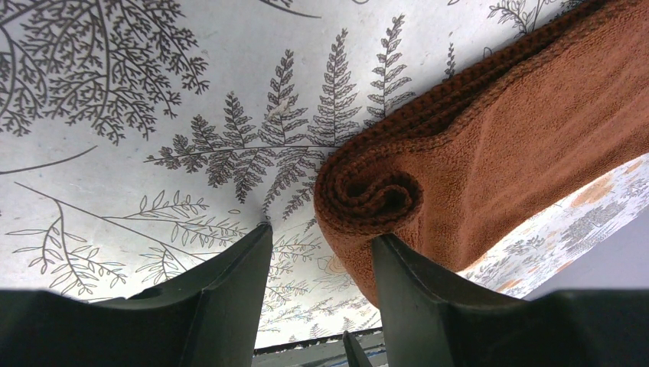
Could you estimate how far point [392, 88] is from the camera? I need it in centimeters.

12.2cm.

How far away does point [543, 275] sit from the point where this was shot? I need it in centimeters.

59.8cm.

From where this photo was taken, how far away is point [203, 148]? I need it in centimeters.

10.6cm.

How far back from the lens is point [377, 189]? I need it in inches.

5.4in.

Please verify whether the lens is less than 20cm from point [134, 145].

Yes.

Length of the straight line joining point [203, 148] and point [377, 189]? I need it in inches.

2.8in.

